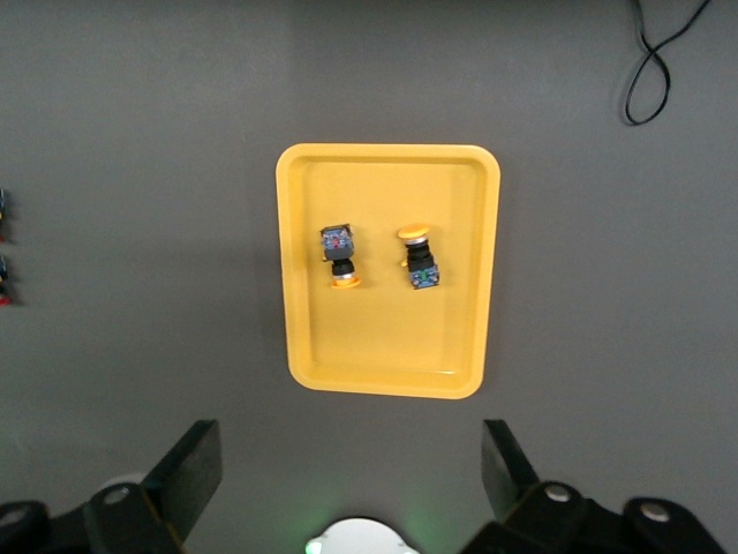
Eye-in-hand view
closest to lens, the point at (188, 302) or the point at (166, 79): the point at (166, 79)
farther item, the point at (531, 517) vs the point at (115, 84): the point at (115, 84)
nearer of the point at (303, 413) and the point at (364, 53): the point at (364, 53)
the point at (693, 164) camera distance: 0.505 m
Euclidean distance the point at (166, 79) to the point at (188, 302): 0.299 m
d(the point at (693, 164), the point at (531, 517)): 0.558 m
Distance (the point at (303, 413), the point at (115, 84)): 0.515 m
